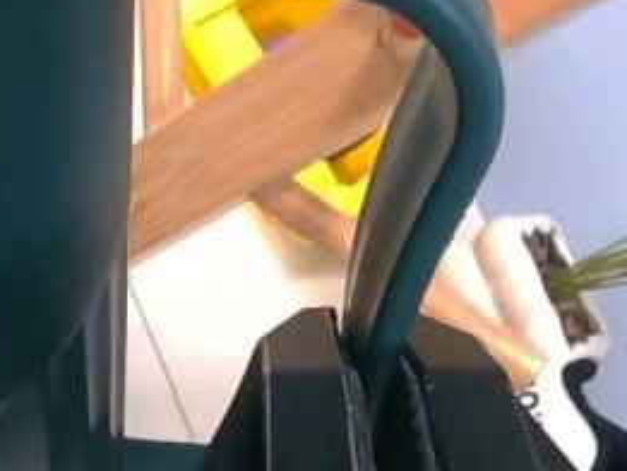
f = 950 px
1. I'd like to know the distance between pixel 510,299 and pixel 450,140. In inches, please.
16.5 in
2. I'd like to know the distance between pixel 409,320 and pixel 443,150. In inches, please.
0.6 in
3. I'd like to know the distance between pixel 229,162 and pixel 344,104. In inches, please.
1.1 in
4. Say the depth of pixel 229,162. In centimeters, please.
19.4 cm
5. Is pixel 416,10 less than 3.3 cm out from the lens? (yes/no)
no
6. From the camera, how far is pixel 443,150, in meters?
0.073 m
